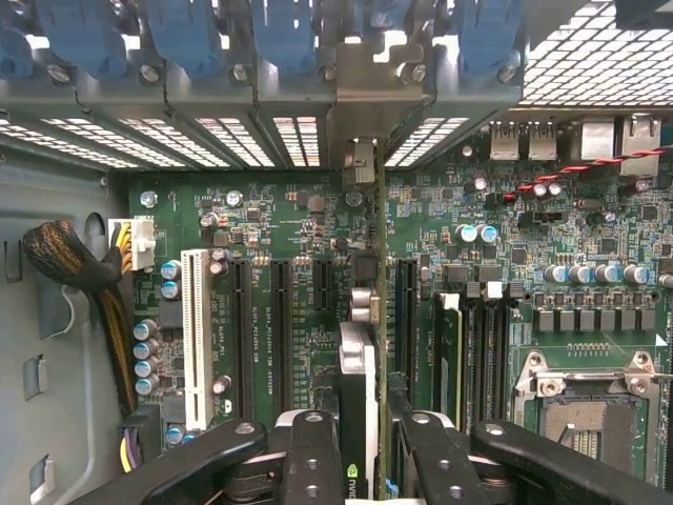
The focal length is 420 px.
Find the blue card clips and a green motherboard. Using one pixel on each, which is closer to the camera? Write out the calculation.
Blue card clips: pixel (283, 32), depth: about 8.1 cm
Green motherboard: pixel (504, 274), depth: about 20.7 cm
Compare the depths: 8.1 < 20.7
Closer: blue card clips
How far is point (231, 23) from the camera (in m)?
0.088
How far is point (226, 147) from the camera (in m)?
0.147
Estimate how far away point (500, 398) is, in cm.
20.9
